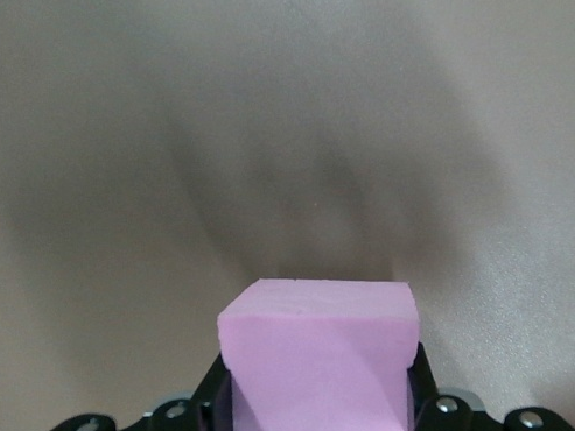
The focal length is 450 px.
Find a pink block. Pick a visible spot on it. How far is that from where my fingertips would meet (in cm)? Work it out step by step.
Where the fingertips would meet: pixel (324, 361), depth ~ 16.4 cm
Pink block: pixel (318, 353), depth ~ 13.5 cm
Forward = object depth - fingertip depth = 13.5 - 16.4 = -2.9 cm
Right of the fingertips ~ 0.0 cm
Down from the fingertips ~ -1.3 cm
Straight-line distance = sqrt(forward**2 + right**2 + down**2) = sqrt((-2.9)**2 + 0.0**2 + (-1.3)**2) = 3.2 cm
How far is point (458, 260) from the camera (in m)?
0.218
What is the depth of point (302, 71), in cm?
23.1
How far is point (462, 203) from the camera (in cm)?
21.8
